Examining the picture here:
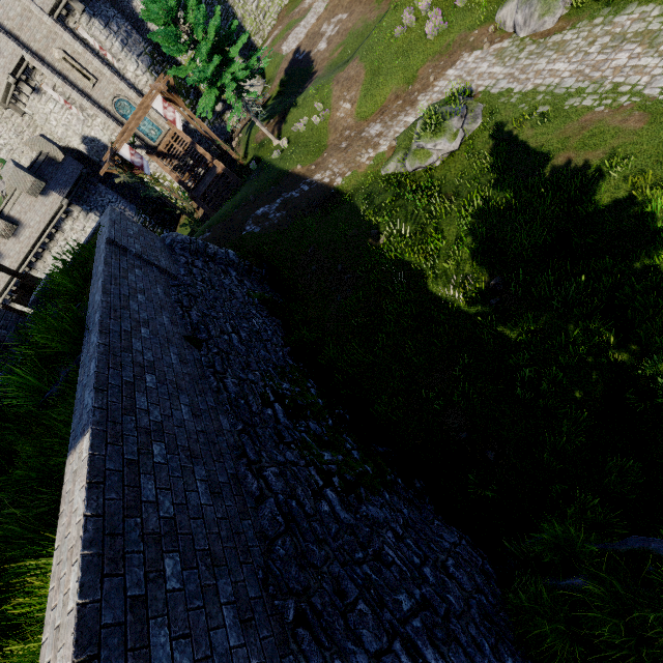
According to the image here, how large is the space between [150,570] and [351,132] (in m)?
21.1

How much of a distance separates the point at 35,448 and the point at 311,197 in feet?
52.1

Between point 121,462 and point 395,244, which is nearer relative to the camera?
point 121,462

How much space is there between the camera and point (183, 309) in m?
8.66

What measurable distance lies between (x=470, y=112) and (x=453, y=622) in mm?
16227

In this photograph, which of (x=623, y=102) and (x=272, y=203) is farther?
(x=272, y=203)

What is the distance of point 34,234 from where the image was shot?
2605 cm

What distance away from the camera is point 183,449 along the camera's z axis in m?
4.72

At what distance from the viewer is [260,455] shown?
226 inches

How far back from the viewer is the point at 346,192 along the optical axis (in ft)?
54.6

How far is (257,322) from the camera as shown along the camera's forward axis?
35.1 ft

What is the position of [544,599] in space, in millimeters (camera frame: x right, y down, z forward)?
(3442, 4329, 5359)

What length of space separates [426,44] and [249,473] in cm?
2265

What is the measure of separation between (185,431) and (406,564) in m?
4.12

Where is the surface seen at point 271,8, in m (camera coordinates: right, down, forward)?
(-6.68, -36.20, 37.19)

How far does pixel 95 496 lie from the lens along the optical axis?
132 inches

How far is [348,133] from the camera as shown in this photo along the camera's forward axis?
19.1 meters

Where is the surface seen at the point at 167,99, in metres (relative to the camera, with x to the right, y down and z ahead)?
(-10.71, -15.10, 21.62)

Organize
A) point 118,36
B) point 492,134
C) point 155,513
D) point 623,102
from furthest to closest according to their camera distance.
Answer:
point 118,36 > point 492,134 > point 623,102 > point 155,513

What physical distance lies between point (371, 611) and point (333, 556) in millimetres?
789

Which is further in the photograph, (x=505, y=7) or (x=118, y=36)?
(x=118, y=36)

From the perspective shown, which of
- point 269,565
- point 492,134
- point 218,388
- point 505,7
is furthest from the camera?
point 505,7

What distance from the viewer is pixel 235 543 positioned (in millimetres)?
4055
